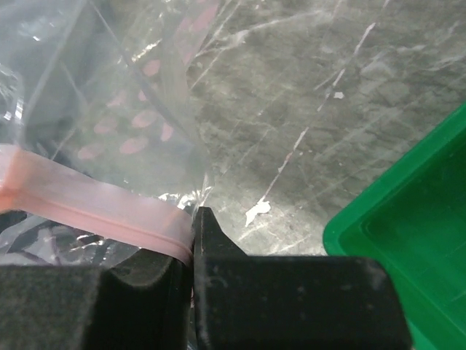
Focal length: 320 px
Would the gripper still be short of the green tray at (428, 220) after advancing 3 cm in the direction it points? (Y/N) Y
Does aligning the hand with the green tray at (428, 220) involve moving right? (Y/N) Y
